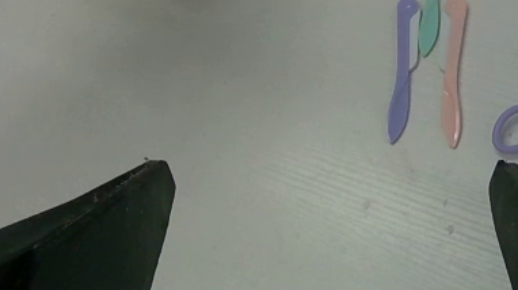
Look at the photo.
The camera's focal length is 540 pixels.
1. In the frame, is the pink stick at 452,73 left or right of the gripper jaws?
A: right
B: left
A: right
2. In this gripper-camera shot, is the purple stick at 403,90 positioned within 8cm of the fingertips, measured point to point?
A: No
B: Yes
A: No
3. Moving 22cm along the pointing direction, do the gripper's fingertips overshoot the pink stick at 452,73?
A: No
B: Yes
B: Yes
